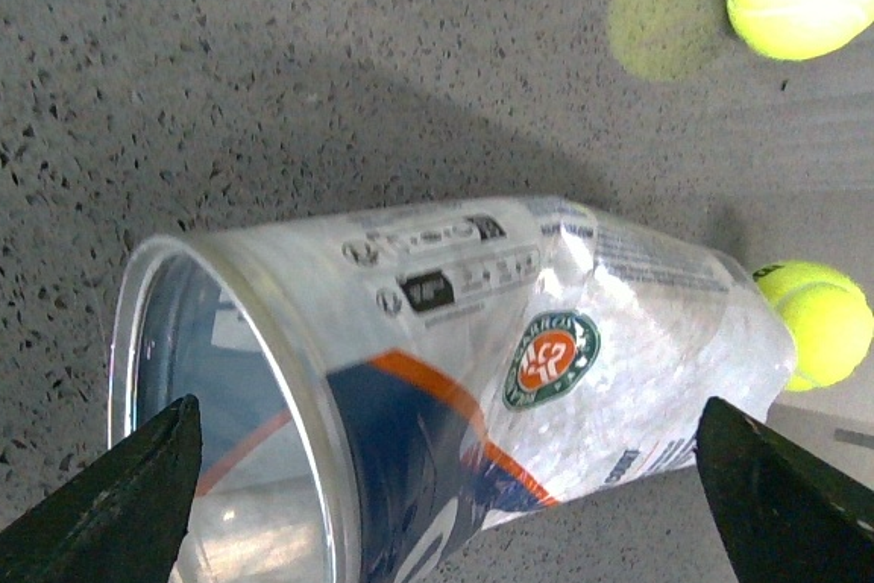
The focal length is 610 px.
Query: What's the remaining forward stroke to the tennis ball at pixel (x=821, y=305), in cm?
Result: 17.0cm
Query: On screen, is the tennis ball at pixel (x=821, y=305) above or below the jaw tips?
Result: above
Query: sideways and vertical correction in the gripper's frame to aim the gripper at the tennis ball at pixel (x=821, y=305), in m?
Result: 0.200m right / 0.079m down
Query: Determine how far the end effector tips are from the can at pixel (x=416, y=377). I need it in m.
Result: 0.010m
